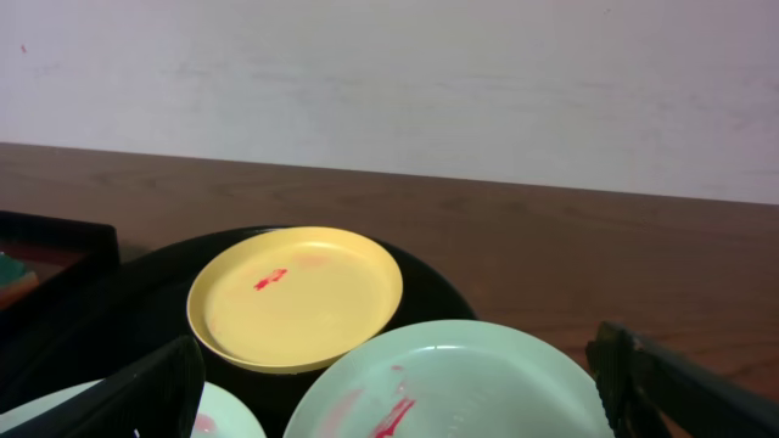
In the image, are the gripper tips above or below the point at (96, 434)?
The gripper tips appear above the point at (96, 434) in the image.
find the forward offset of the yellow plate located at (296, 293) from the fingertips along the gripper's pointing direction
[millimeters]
Roughly 232 millimeters.
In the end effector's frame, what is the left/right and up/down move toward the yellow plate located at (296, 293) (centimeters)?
It's 8.5 centimeters left and 14.6 centimeters down.
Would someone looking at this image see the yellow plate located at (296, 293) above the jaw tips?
Yes.
